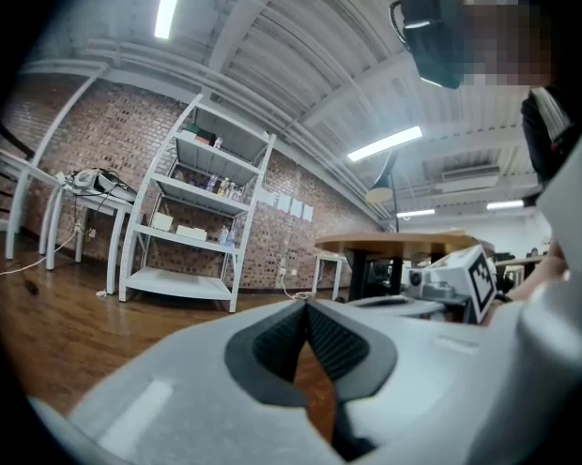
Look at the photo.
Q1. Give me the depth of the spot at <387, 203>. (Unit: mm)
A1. 3830

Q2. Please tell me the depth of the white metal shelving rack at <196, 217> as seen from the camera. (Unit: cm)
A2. 147.1

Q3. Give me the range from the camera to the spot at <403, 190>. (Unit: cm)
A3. 310.9

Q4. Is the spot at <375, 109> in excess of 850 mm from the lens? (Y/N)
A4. Y

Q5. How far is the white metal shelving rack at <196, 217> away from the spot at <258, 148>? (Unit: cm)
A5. 110.0

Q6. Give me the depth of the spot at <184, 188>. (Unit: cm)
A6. 92.5

